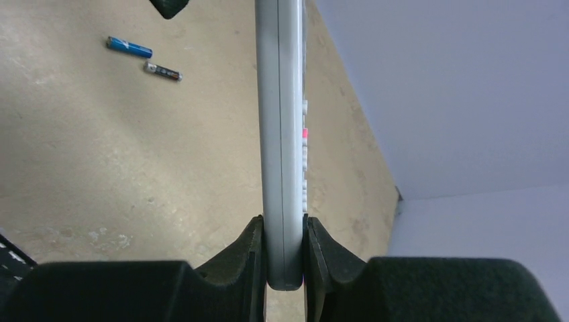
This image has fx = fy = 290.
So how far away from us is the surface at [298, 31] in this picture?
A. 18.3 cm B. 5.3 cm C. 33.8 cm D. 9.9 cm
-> D
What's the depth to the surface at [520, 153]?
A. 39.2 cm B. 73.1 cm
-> B
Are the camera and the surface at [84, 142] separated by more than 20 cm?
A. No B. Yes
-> B
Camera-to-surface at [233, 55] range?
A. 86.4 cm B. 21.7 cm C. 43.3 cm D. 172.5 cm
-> C
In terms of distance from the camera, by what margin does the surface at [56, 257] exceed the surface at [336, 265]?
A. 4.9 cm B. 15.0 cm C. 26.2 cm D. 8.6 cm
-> B
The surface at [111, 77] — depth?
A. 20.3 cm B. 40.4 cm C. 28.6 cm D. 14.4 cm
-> C
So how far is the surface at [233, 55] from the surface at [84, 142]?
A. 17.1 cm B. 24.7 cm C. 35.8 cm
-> B
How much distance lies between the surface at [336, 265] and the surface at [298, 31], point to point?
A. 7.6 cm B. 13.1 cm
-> A
